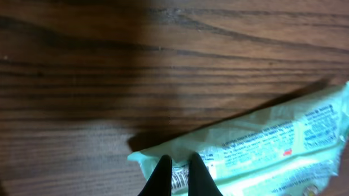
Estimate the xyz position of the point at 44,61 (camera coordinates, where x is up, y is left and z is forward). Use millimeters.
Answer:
(14, 51, 72)

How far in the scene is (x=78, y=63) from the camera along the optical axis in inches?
2.98

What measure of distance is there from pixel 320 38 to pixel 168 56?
88 millimetres

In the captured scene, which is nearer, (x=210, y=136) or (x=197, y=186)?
(x=197, y=186)

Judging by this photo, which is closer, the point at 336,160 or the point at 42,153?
the point at 42,153

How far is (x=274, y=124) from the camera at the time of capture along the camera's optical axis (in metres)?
0.099

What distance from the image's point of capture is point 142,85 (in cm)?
8.7

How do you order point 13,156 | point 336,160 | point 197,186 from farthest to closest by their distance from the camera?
point 336,160 → point 13,156 → point 197,186

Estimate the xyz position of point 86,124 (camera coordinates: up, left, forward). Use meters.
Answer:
(-0.013, 0.042, 0.088)

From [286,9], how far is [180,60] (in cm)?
5.8

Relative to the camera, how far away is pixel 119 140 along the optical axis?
3.83 inches

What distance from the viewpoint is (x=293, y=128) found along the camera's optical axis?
0.099 meters

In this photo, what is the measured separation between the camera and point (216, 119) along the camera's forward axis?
0.353ft

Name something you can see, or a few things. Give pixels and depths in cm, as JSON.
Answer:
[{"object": "pale green packet", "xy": [267, 144], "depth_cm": 10.0}]

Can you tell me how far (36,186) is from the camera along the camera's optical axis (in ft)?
0.317

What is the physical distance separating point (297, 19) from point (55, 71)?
11.6cm

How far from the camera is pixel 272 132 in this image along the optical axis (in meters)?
0.098

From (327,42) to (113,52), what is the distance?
0.385 feet
